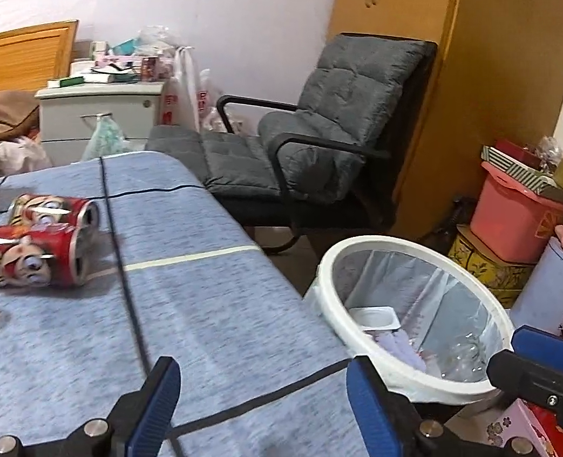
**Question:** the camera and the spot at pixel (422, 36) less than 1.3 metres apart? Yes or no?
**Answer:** Yes.

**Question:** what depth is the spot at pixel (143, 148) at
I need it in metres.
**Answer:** 0.887 metres.

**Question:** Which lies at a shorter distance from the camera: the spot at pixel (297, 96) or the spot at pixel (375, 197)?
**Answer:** The spot at pixel (375, 197).

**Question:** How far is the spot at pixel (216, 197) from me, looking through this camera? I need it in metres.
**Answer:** 0.664 metres.

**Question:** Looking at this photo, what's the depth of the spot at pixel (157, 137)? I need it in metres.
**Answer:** 0.810 metres.

